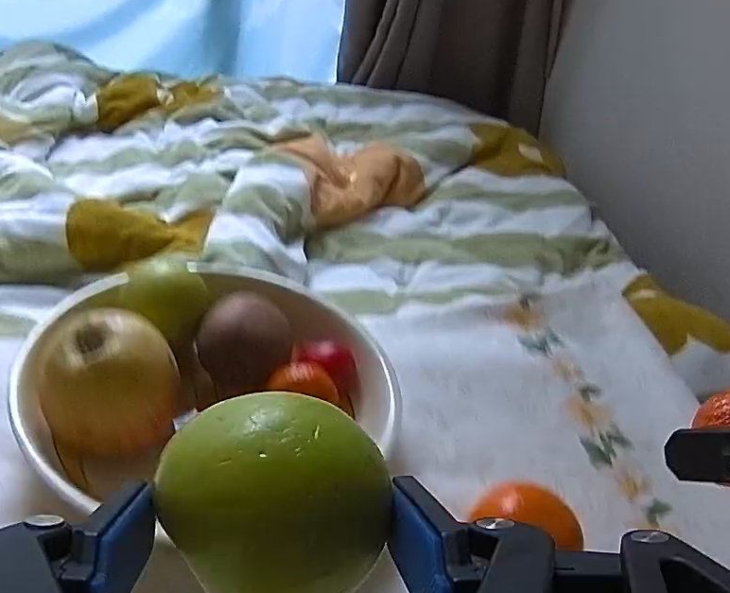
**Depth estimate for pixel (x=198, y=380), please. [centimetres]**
approximately 37.4 cm

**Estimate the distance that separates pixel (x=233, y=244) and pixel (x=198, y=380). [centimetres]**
approximately 36.1 cm

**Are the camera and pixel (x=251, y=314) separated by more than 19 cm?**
yes

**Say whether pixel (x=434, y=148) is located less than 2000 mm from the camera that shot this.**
yes

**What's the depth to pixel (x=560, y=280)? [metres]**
approximately 0.912 m

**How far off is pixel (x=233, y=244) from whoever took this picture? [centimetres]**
approximately 71.8 cm

